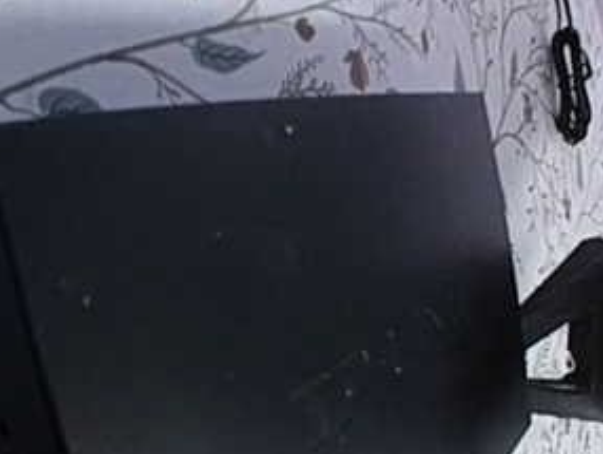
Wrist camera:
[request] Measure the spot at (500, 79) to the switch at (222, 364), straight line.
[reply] about 23.9 cm
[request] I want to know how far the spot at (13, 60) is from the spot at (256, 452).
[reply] about 6.9 cm
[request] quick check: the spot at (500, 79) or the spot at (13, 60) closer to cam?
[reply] the spot at (13, 60)
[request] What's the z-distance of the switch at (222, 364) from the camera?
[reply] about 9.4 cm
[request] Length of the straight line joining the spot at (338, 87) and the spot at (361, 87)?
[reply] about 1.3 cm
